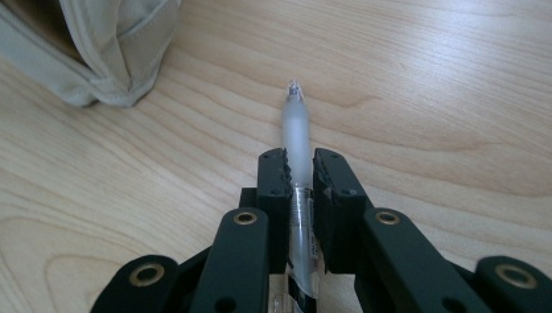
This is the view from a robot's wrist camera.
How far would I have to move to get from the surface at x=386, y=155 to the pencil case at x=95, y=57 in a straight line? (in cm)
=> 12.1cm
What distance separates the pencil case at x=95, y=57 from the camera? (in cm)
=> 10.7cm
Which one's nearer, the surface at x=57, y=279 or the surface at x=62, y=165?
=> The surface at x=57, y=279
